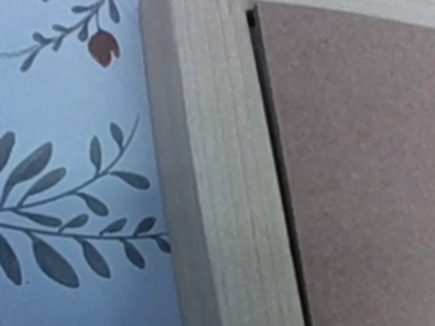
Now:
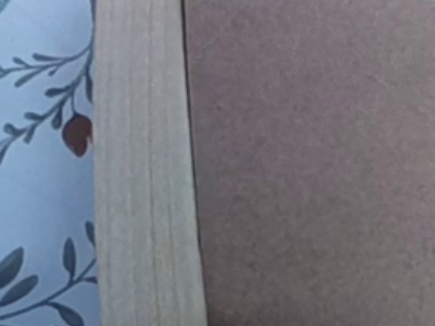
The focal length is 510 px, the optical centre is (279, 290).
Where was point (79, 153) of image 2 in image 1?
[104, 64]
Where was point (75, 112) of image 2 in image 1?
[100, 29]
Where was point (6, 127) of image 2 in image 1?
[35, 36]
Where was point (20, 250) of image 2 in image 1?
[48, 145]
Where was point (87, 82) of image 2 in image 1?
[109, 6]
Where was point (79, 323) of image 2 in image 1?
[104, 212]
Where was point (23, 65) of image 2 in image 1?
out of view
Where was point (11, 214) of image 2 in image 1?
[40, 112]
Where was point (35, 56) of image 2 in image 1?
out of view
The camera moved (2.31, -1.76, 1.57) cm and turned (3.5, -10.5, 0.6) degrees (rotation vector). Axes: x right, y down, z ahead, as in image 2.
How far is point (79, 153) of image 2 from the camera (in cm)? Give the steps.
Match in image 1: (104, 64)
Lens distortion: too large to triangulate
Estimated depth ≈ 10.8 cm
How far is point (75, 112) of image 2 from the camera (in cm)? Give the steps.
Match in image 1: (100, 29)
Lens distortion: too large to triangulate
Estimated depth ≈ 10.9 cm
